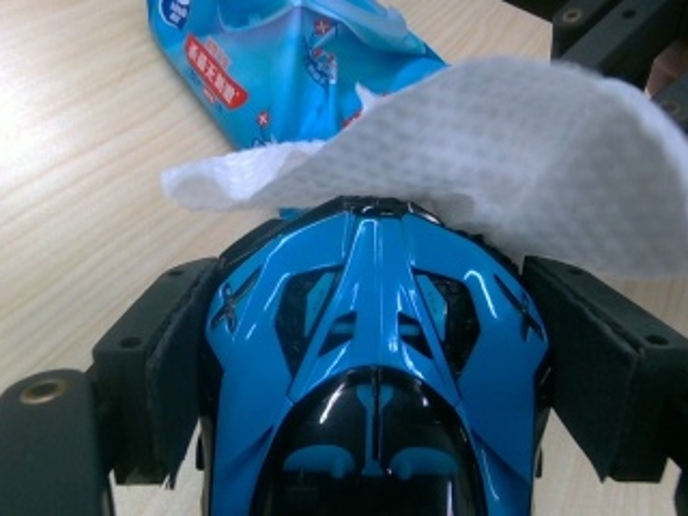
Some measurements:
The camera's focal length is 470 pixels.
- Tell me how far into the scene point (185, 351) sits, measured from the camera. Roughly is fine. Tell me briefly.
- 76mm.
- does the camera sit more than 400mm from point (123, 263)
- No.
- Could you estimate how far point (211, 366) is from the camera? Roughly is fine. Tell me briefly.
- Roughly 79mm.
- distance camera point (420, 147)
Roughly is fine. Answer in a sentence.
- I'd estimate 84mm.
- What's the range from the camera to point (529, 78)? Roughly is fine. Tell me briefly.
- Somewhere near 73mm.
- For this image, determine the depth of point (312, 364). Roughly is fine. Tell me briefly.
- 74mm, roughly.
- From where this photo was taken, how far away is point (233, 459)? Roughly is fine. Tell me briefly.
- Close to 73mm.
